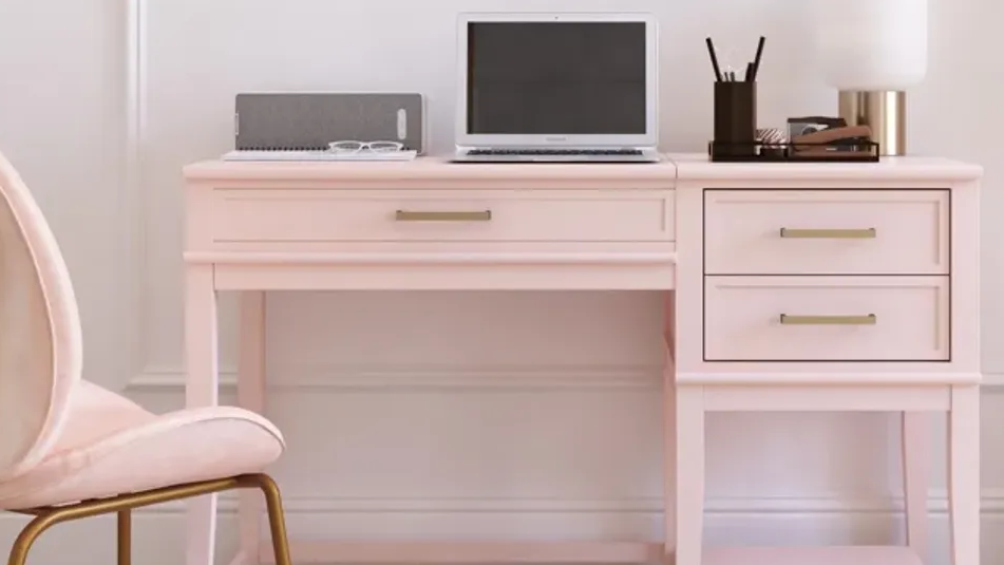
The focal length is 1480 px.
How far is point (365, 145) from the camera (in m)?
2.441
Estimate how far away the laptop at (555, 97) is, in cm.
246.5
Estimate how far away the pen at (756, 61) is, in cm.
239.5
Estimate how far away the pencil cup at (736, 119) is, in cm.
233.8
